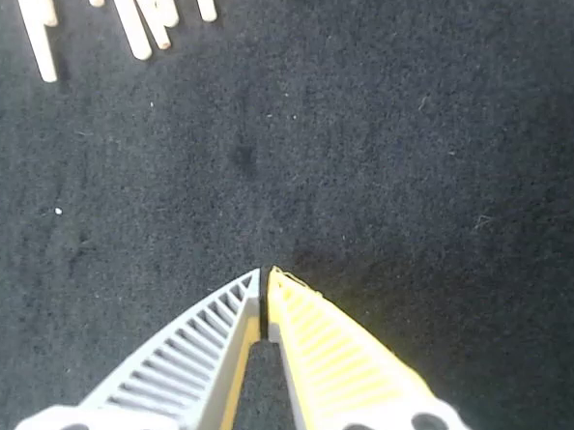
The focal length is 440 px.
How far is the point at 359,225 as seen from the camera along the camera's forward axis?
151mm

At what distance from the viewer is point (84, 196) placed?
164 mm

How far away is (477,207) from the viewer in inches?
5.77

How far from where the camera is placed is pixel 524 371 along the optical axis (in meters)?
0.143

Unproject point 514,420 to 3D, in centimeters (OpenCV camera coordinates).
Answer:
(7.3, 6.6, 14.3)

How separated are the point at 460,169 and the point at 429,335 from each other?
0.185ft

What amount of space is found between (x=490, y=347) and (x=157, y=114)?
0.141 metres

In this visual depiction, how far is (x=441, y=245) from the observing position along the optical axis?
148mm

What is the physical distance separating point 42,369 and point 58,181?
0.070m

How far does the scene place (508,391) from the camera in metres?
0.143

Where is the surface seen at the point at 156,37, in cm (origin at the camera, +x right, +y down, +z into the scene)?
(-4.9, -6.6, 16.3)

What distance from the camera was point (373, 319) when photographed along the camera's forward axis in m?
0.149

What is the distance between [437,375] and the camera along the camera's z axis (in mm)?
146

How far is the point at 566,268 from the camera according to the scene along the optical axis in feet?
0.468

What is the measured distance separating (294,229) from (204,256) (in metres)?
0.034

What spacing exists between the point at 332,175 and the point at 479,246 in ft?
0.177

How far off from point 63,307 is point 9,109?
0.258 feet

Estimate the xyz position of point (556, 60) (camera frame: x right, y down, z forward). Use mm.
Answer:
(89, -51, 145)
